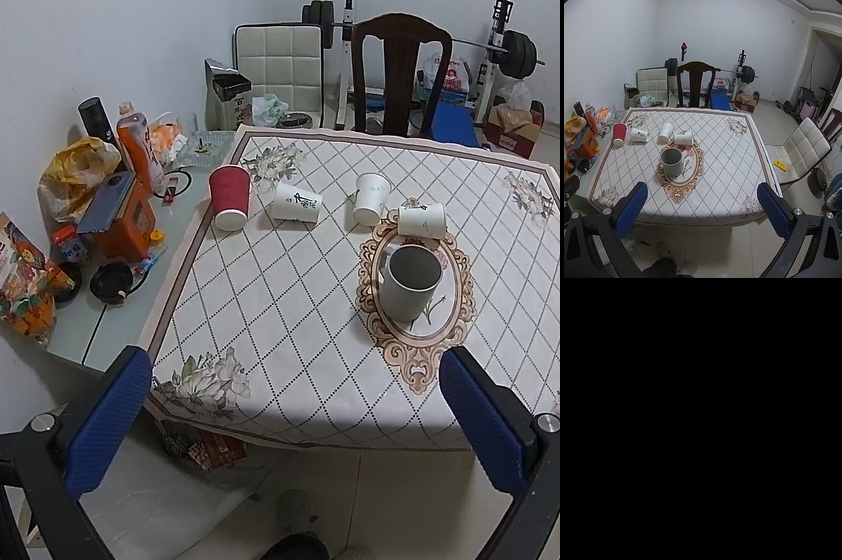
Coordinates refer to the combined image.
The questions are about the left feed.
Operator: Please check if the red cup at (229, 197)'s width goes beyond 4 cm. Answer yes or no.
Robot: yes
Operator: Quick question, how long is the red cup at (229, 197)? (Unit: cm)
Robot: 13.7
Operator: Quick check: how far is the table at (348, 424) from the red cup at (229, 197)? (Unit: cm)
Robot: 45.4
